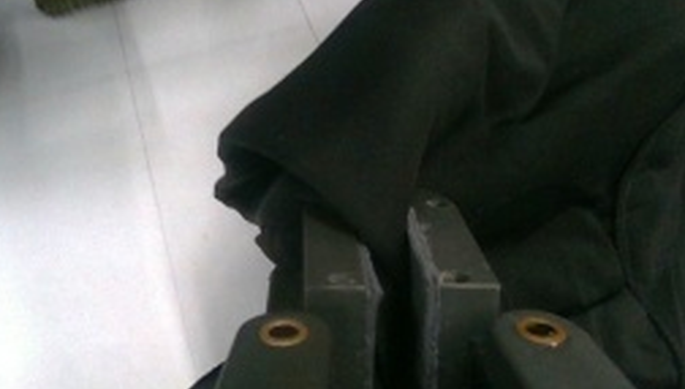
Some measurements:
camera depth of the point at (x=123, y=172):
10 inches
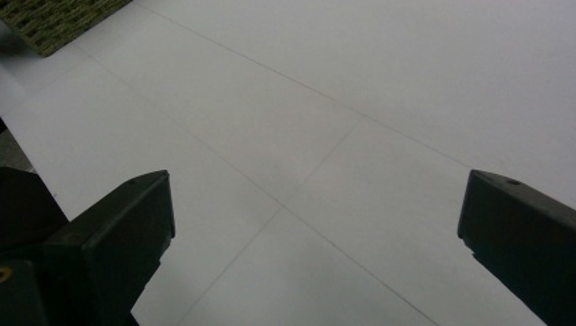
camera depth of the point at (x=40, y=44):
13 inches
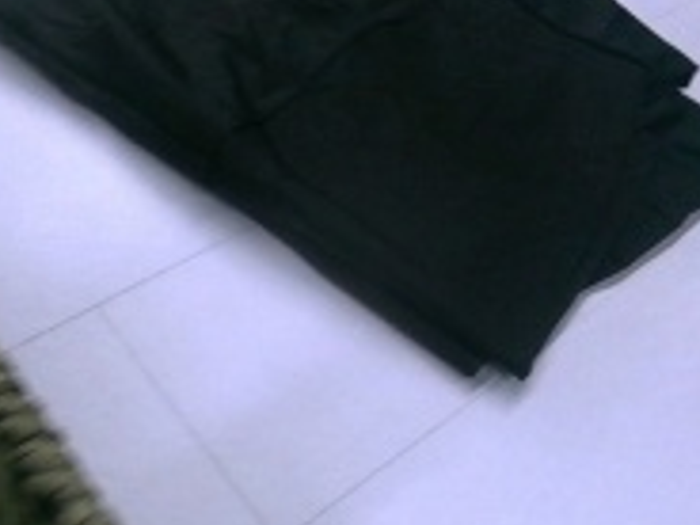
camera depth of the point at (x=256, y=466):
9 inches
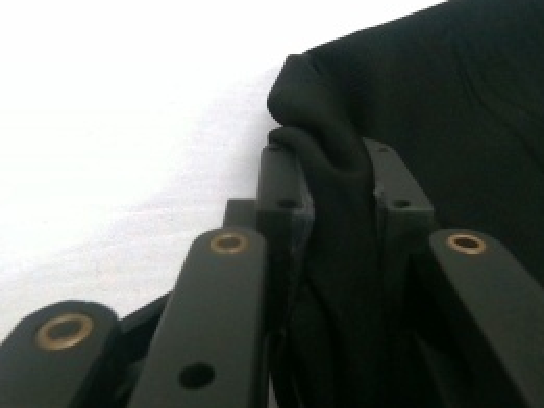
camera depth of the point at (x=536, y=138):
5 inches
